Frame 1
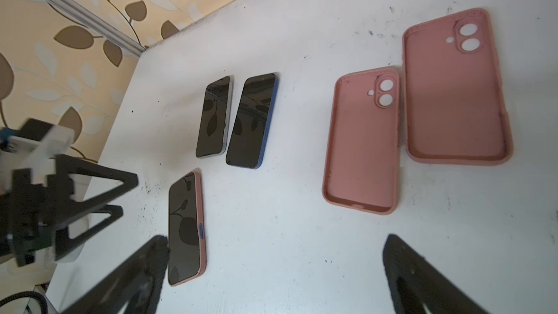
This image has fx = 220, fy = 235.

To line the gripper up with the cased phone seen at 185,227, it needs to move 138 millimeters left.
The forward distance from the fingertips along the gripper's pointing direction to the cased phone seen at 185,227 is 176 millimeters.
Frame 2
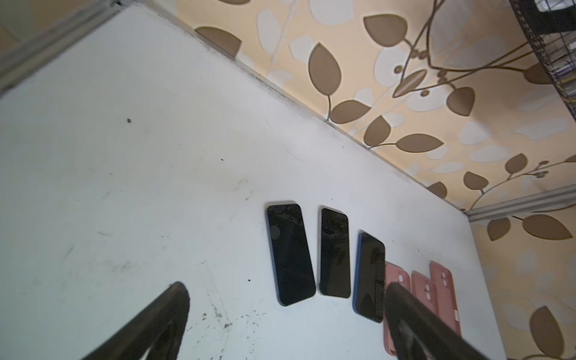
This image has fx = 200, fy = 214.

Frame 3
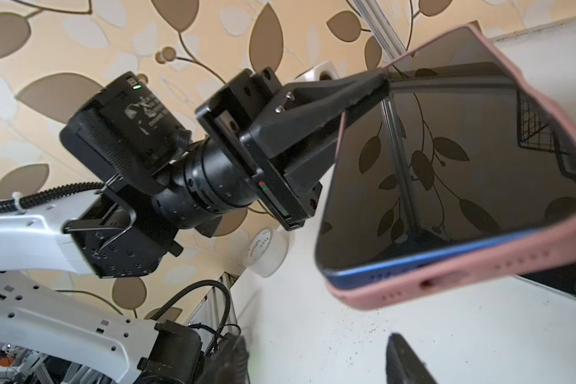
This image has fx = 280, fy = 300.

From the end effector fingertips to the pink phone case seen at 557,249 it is 73 millimeters.
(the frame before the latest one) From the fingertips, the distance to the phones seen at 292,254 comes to 254 millimeters.
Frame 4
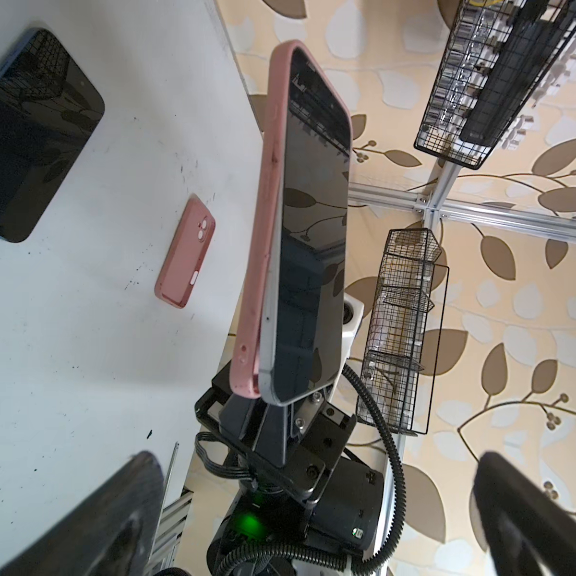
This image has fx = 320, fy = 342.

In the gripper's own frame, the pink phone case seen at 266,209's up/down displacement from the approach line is 55 millimeters up.
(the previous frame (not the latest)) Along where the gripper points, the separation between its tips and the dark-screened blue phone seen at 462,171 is 10 millimeters.
